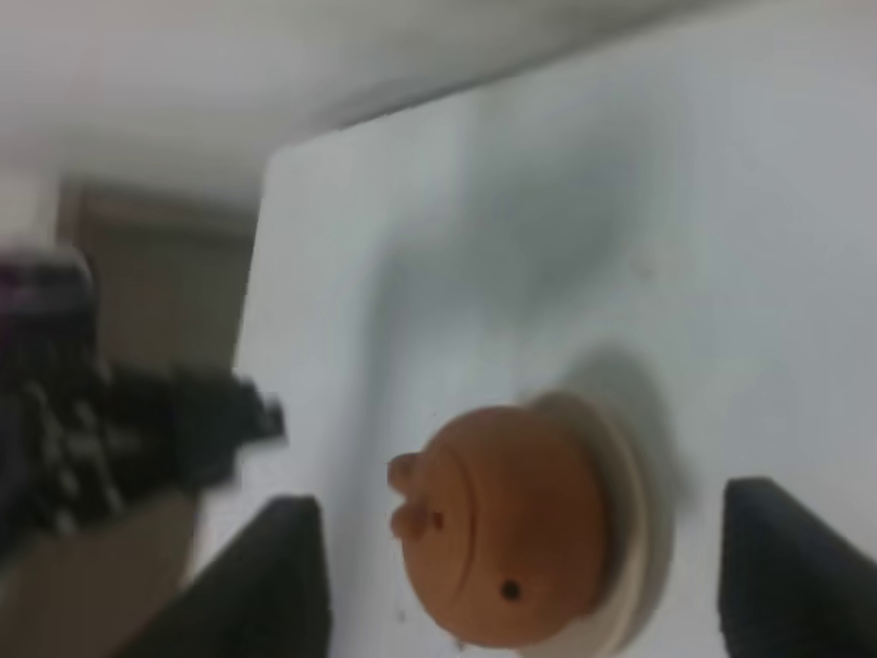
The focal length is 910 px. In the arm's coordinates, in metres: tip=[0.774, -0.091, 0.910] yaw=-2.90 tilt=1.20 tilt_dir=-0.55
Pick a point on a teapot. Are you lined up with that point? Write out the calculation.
Teapot: pixel (499, 524)
Spot straight below the gripper: right of the image
Gap right in the image ≈ -0.191 m
Gap up in the image ≈ 0.023 m
Image right, in the arm's axes = (cos(yaw), sin(yaw)) = (cos(-2.90), sin(-2.90)) = (-0.971, -0.239)
Image up, in the arm's axes = (-sin(yaw), cos(yaw)) = (0.239, -0.971)
Move = gap right × image right + gap up × image up = -0.191 × (-0.971, -0.239) + 0.023 × (0.239, -0.971) = (0.191, 0.023) m
New position = tip + move = (0.774, -0.091) + (0.191, 0.023) = (0.965, -0.068) m
Length of the move = √(0.191² + 0.023²) = 0.192 m
Lined up (within 0.02 m)? 0.192 ≥ 0.02, so no
